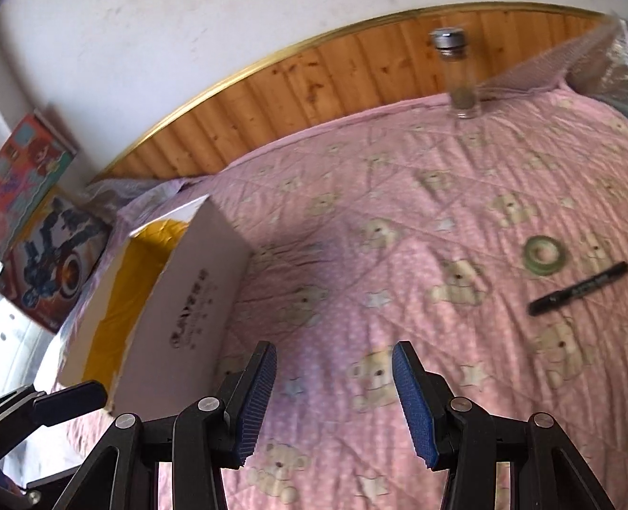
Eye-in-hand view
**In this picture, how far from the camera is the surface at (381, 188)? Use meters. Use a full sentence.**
Looking through the camera, the surface at (381, 188) is about 0.425 m away.

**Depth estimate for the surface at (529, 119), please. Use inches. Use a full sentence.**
Seen from the camera, the surface at (529, 119) lies at a depth of 15.7 in.

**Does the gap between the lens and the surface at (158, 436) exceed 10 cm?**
no

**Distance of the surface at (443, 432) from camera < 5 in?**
yes

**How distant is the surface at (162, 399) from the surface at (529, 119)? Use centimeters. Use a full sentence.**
The estimated distance from the surface at (162, 399) to the surface at (529, 119) is 71.2 cm.

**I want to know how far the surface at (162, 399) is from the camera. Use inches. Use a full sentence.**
The distance between the lens and the surface at (162, 399) is 9.6 in.

